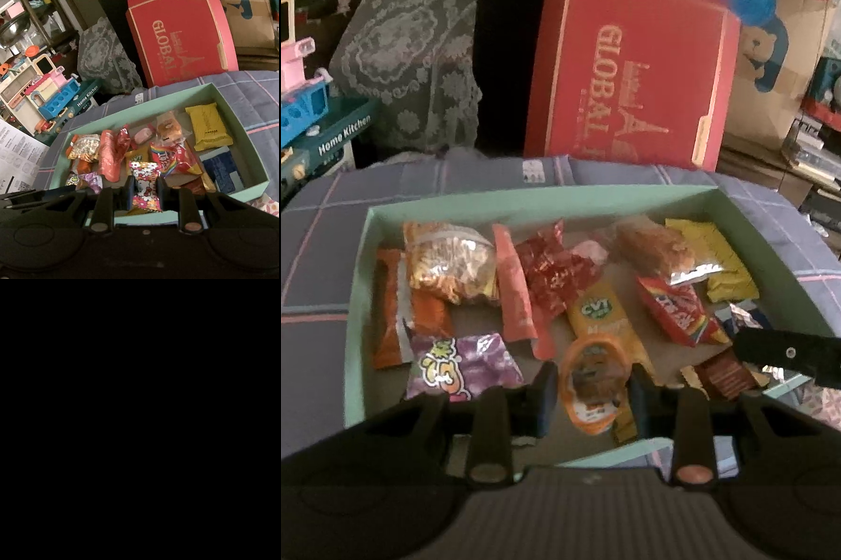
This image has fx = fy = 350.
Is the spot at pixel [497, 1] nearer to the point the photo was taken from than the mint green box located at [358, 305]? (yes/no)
no

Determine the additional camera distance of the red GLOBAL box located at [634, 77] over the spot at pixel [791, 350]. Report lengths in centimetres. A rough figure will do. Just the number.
36

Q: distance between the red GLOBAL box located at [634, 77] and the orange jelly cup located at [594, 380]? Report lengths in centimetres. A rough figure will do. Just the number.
52

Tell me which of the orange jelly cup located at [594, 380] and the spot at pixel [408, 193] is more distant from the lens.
spot at pixel [408, 193]

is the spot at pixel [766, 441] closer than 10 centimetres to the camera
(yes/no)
yes

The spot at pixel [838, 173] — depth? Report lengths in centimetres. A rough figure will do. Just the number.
59

